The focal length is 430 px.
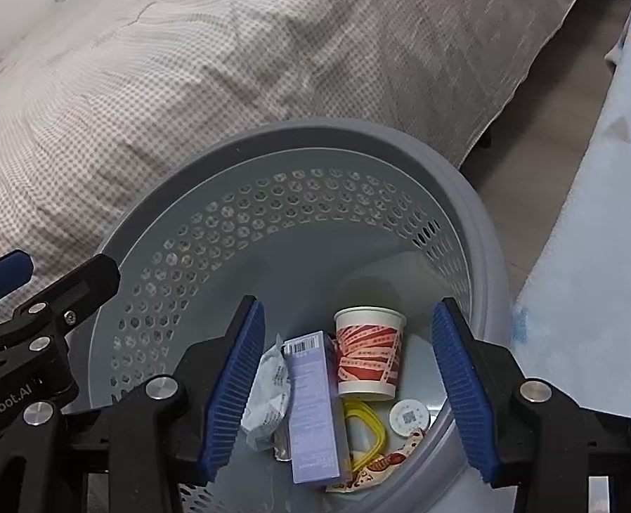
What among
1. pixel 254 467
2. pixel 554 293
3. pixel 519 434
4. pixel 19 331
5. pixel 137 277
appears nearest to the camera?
pixel 519 434

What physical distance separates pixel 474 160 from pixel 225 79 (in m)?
0.582

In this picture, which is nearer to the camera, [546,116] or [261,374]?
[261,374]

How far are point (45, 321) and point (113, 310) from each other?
17.0cm

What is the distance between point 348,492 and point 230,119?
359 mm

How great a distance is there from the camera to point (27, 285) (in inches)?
12.15

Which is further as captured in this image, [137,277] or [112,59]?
[112,59]

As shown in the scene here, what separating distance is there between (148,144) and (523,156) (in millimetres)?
686

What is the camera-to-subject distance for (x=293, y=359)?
0.421 meters

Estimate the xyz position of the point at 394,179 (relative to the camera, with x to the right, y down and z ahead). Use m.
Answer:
(0.047, -0.045, 0.251)

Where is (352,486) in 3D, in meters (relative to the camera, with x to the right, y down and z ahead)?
(0.030, 0.215, 0.360)

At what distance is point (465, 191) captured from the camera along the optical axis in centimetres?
19.5

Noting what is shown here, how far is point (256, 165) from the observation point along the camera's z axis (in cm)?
30.0

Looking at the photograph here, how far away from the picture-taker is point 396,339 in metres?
0.402

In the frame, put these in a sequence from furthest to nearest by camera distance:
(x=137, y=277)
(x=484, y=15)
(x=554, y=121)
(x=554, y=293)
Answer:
1. (x=554, y=121)
2. (x=484, y=15)
3. (x=137, y=277)
4. (x=554, y=293)

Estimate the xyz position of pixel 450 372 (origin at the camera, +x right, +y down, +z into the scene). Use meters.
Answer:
(0.032, 0.029, 0.100)

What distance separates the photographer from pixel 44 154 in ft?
1.074

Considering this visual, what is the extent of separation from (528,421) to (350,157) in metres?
0.219

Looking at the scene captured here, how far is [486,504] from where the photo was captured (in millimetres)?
144

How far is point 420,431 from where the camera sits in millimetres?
362

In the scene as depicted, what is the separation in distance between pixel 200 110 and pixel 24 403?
0.305m

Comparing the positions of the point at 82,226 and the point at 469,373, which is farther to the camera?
the point at 82,226

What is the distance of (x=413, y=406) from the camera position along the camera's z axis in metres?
0.391
